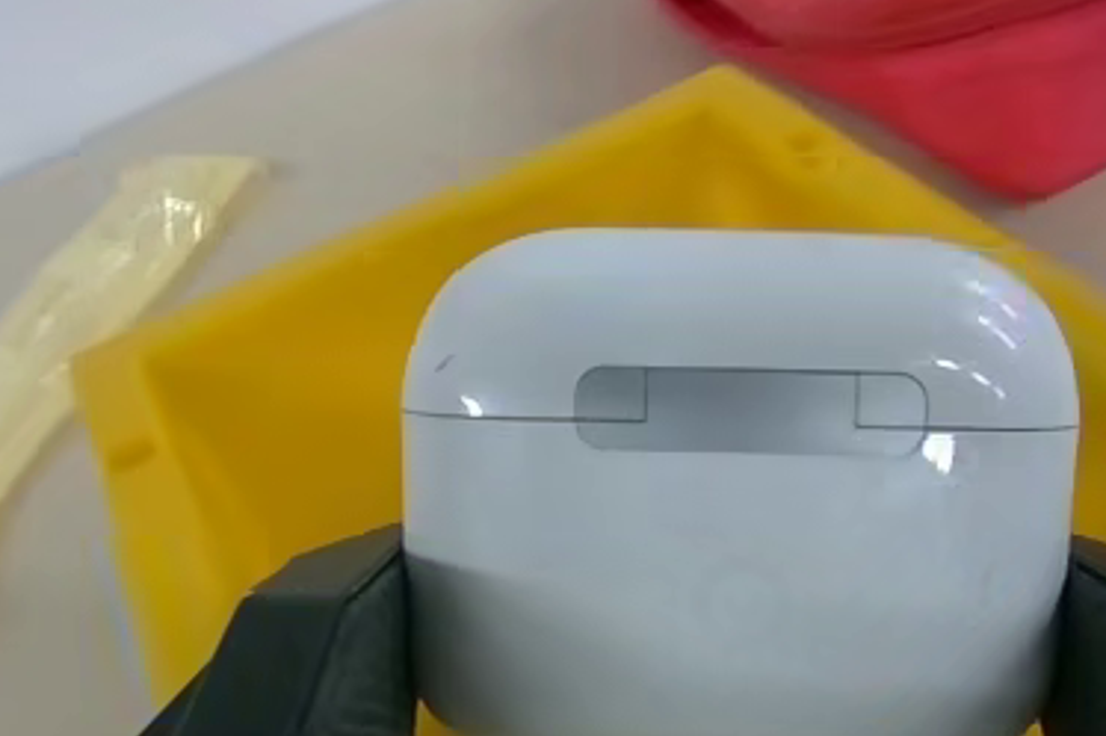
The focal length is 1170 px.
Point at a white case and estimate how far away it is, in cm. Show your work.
Location: (737, 492)
Edge pixels: (404, 508), (1072, 520)
Apparent size = sqrt((1072 - 404)^2 + (520 - 508)^2) = 668 px
Actual size: about 5.1 cm
Distance from the camera = focal length * actual size / apparent size = 1170 * 5.1 / 668 = 8.9 cm
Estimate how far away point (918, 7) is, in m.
0.293
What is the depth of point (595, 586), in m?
0.087
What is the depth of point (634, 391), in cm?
8.6
